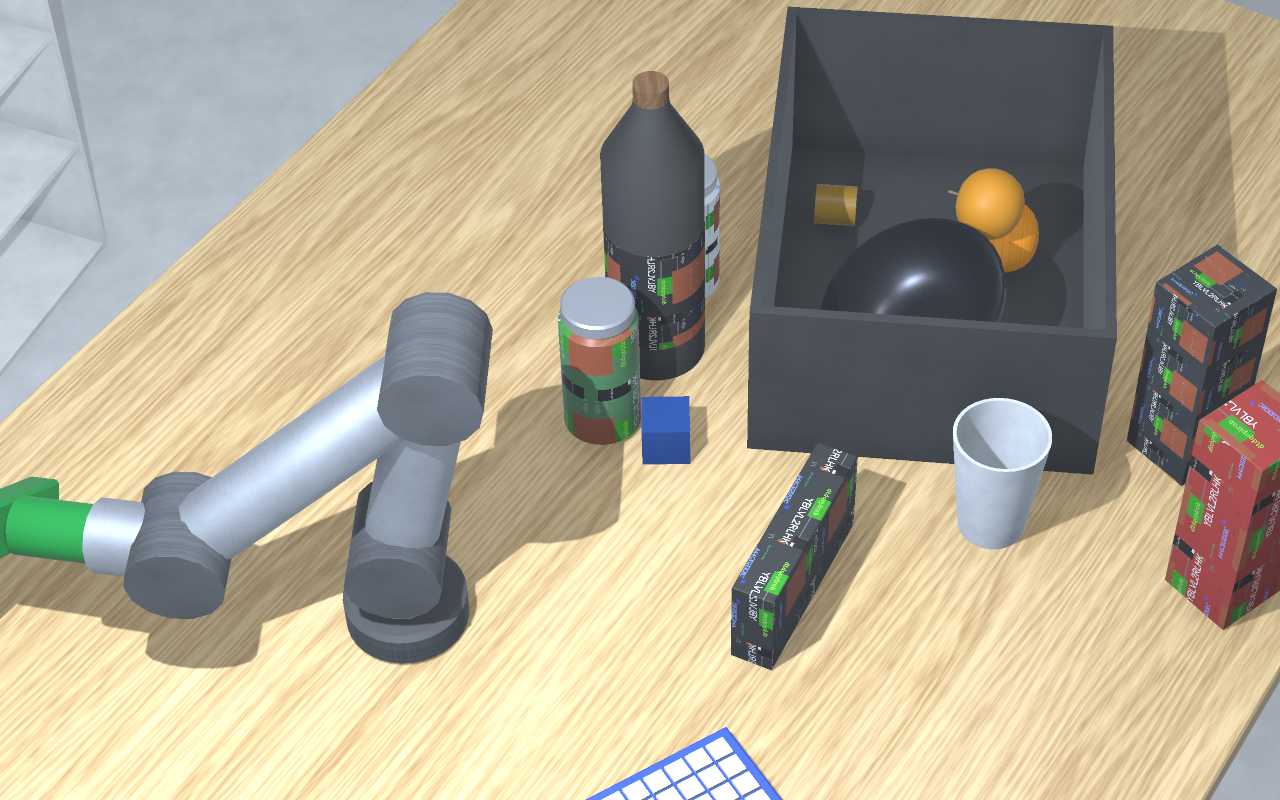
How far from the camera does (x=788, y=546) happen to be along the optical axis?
2.010 m

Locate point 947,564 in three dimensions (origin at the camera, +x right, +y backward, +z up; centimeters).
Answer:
(25.8, -210.9, -13.8)

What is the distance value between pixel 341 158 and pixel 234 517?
0.658 metres

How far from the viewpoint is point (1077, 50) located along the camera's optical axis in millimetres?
2328

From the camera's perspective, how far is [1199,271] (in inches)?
81.01

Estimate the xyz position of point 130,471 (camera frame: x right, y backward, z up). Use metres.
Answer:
(-0.445, -2.197, -0.062)

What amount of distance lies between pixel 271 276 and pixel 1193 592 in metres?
0.894

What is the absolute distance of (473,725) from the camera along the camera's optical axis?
6.589 feet

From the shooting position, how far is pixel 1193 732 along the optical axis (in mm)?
1990

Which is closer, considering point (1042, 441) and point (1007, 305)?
point (1042, 441)

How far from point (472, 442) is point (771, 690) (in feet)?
1.216

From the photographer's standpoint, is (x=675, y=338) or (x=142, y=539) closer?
(x=142, y=539)

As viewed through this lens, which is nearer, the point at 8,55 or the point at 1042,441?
the point at 1042,441

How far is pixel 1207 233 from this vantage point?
2.370m

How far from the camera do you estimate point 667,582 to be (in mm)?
2102

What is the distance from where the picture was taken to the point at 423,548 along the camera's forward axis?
6.487 ft

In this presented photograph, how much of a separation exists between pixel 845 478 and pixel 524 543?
0.282 m
